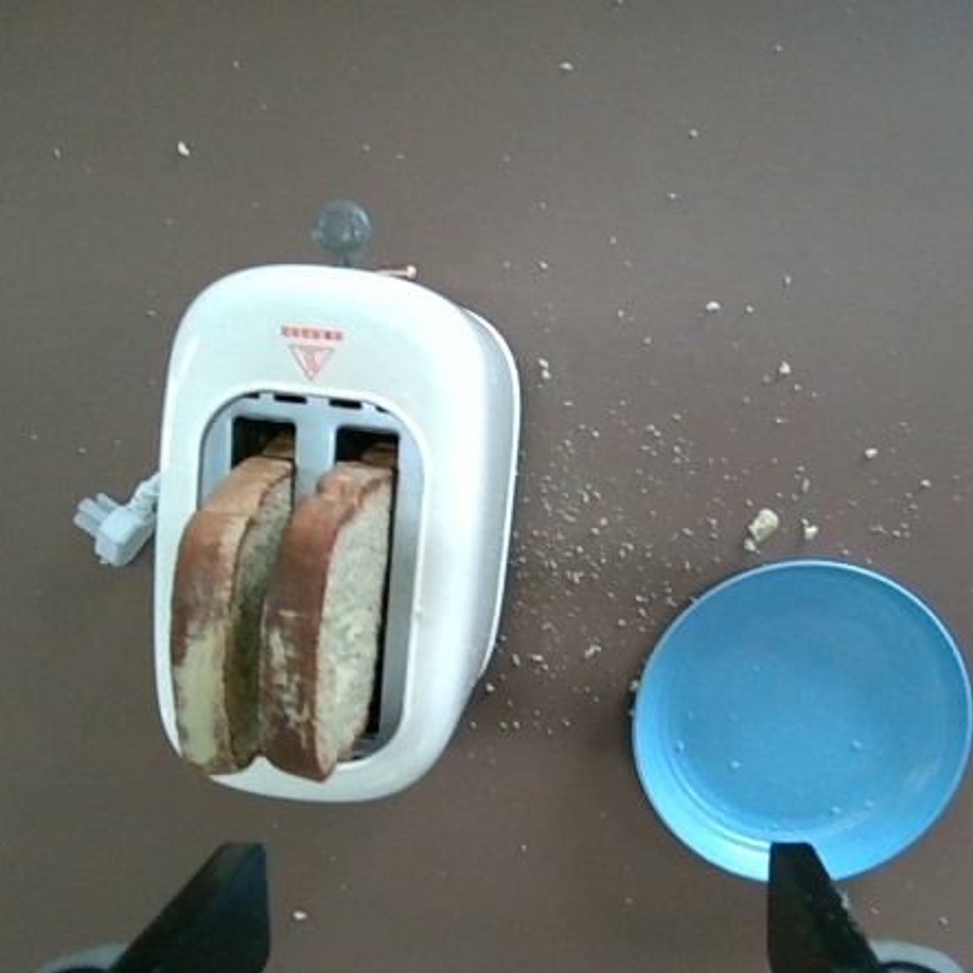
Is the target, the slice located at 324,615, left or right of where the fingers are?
left
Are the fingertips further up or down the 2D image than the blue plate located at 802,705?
down
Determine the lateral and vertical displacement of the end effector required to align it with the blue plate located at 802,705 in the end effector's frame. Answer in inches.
right by 5.8 inches; down by 2.7 inches
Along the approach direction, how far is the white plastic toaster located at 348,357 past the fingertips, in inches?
6.7 inches
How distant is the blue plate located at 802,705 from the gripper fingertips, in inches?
14.8 inches
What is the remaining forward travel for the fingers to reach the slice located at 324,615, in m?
0.109 meters
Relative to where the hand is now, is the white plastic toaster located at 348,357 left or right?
left
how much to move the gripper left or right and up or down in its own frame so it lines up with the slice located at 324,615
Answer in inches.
left by 2.7 inches; up by 1.1 inches
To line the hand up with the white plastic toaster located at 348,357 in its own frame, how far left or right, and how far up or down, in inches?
left by 3.0 inches; up by 4.6 inches
